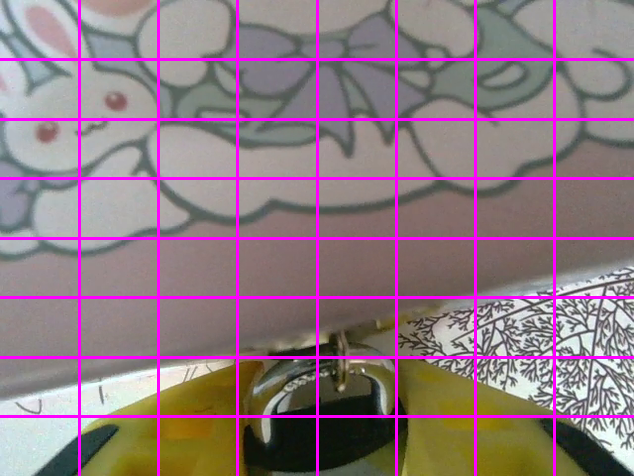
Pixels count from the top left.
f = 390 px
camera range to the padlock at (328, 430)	7.7 centimetres
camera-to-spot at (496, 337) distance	10.4 centimetres
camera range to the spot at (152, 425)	6.5 centimetres
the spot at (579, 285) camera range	10.9 centimetres
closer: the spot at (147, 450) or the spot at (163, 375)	the spot at (147, 450)
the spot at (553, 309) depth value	10.7 centimetres
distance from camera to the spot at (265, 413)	7.6 centimetres
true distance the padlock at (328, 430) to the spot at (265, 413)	1.3 centimetres
